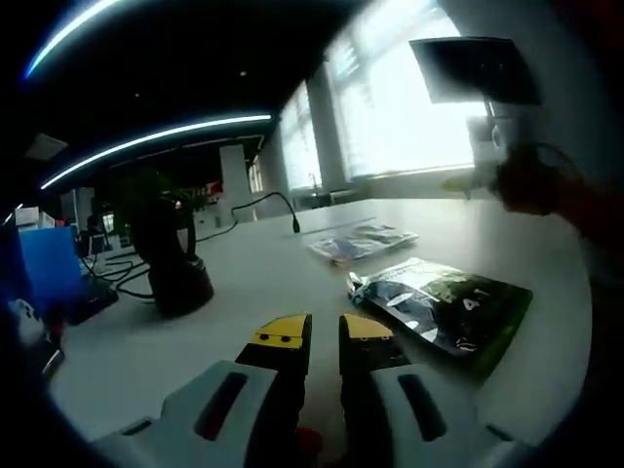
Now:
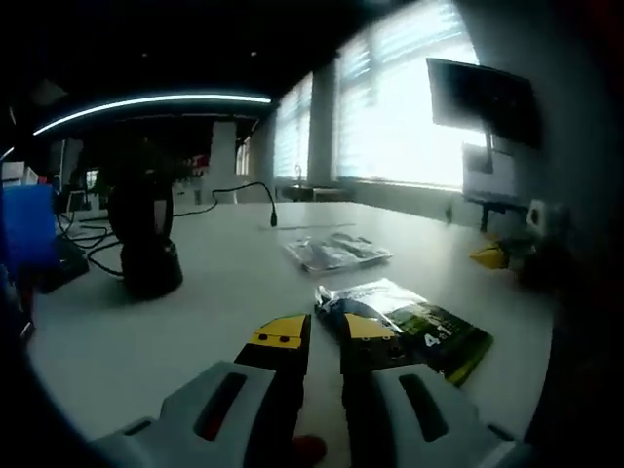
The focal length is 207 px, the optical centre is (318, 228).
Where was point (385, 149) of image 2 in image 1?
[392, 140]
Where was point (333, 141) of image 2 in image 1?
[340, 143]
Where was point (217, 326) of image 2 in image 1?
[252, 327]
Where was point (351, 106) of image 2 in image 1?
[350, 105]
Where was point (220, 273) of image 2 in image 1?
[250, 281]
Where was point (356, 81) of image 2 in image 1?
[349, 80]
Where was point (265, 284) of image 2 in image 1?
[296, 283]
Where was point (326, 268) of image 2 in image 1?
[354, 258]
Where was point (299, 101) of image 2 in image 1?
[299, 111]
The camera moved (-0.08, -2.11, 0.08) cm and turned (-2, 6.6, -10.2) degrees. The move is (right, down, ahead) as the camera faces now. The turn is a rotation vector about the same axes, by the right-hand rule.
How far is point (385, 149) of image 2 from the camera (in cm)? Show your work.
Same point in image 1: (392, 140)
Lens distortion: too large to triangulate
Depth by eye ≈ 167.0 cm
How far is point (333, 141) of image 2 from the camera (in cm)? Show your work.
Same point in image 1: (340, 143)
Lens distortion: small
With the camera's turn undone = (340, 143) rotated by (2, -6.6, 10.2) degrees = (332, 139)
Shift in y = 139 − 141 = -2 px, too small to triangulate
Depth by eye ≈ 230.6 cm
